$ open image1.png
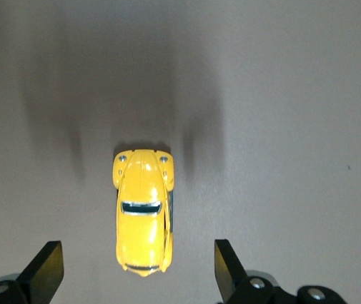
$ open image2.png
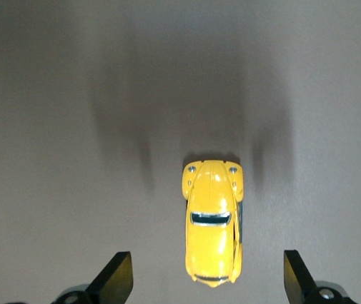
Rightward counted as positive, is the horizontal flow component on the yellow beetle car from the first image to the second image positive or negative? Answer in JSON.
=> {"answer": "positive"}
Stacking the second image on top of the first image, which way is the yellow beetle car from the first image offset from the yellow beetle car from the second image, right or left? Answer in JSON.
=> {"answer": "left"}
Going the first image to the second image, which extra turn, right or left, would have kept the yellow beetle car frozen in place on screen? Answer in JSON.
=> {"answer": "right"}
